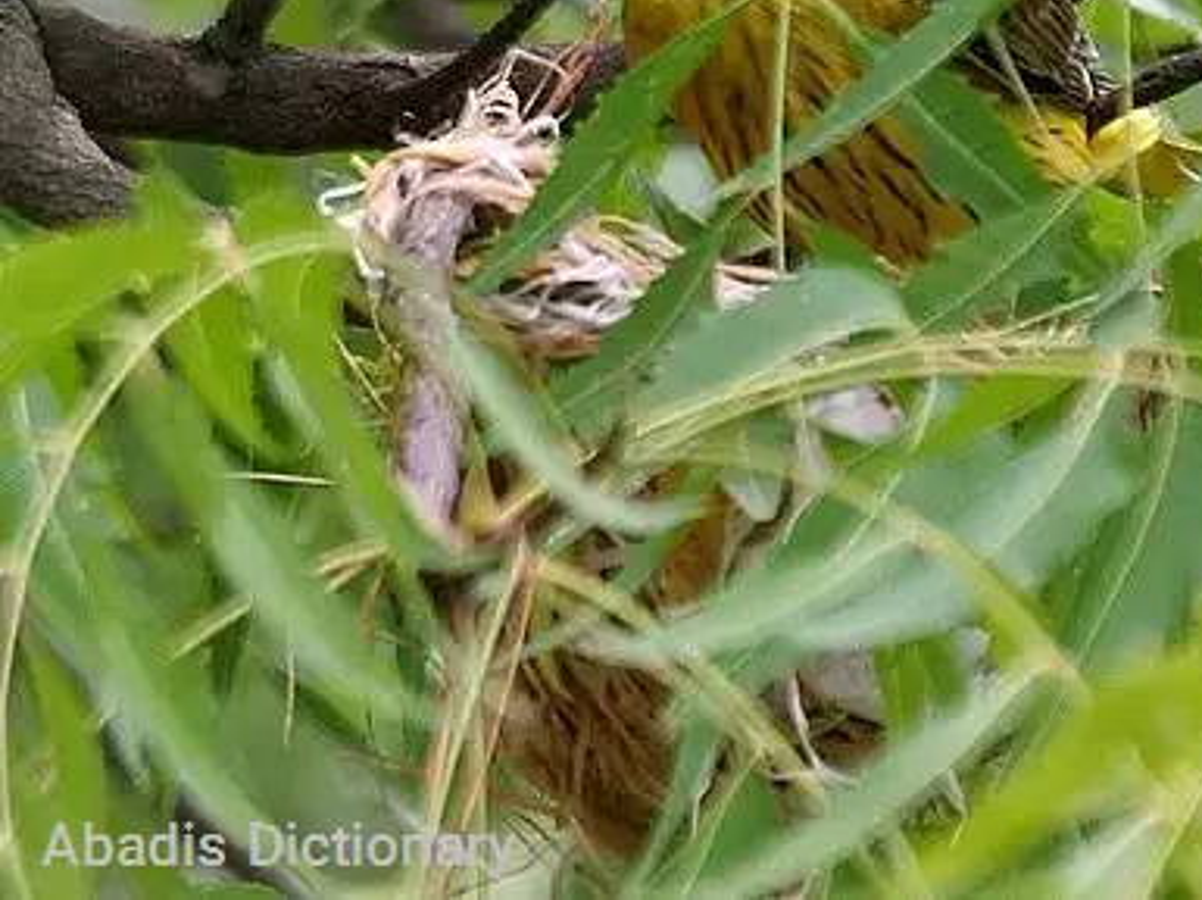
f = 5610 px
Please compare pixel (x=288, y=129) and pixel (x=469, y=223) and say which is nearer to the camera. pixel (x=469, y=223)
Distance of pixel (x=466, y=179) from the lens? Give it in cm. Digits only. 71.7
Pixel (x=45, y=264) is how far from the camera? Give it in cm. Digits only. 58.1
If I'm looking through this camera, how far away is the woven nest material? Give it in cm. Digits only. 69.3
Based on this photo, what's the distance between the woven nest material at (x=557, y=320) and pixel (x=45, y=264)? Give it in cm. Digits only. 12.2
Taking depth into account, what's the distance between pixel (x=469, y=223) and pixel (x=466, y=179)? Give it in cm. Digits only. 0.6
